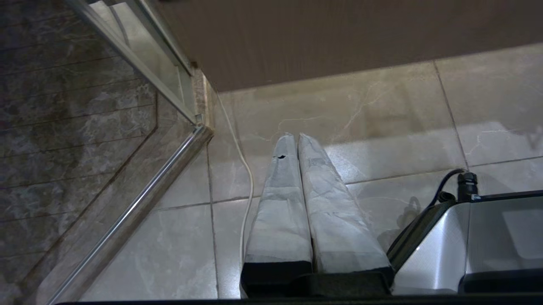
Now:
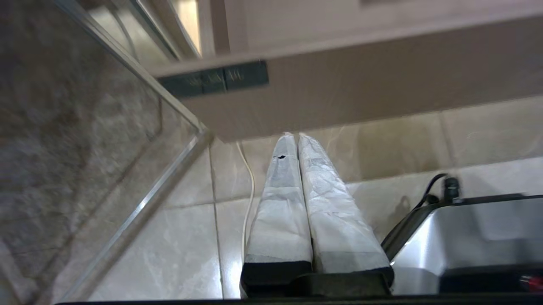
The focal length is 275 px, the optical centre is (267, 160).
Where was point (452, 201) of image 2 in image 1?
[470, 198]
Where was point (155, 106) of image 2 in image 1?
[151, 103]
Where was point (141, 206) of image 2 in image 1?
[133, 207]
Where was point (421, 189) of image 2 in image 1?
[432, 189]
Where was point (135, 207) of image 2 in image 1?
[127, 207]
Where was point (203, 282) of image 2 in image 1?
[198, 288]
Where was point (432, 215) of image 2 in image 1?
[448, 214]
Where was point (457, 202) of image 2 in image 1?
[476, 198]
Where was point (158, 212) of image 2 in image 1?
[152, 213]
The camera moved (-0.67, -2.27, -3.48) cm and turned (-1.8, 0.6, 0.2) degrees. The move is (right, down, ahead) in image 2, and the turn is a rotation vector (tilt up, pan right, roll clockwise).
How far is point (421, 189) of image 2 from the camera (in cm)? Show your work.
Match in image 1: (432, 189)
Lens distortion: small
Corrected for the turn = (432, 189) rotated by (1.8, -0.6, -0.2) degrees = (428, 180)
Shift in y = 180 - 189 = -9 px, too small to triangulate
Depth by eye ≈ 63.0 cm
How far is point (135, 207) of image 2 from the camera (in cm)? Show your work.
Match in image 1: (127, 207)
Lens distortion: small
Corrected for the turn = (127, 207) rotated by (1.8, -0.6, -0.2) degrees = (124, 199)
Shift in x = 124 - 135 = -11 px
Pixels from centre = 124 - 267 = -143 px
Depth = (focal length · move right - pixels from centre · move ahead) / shift = (275 · (-0.67) - (-143) · (-3.48)) / (-11) = (-184.25 - 497.64) / (-11) = -681.89 / (-11) = 62.0 cm
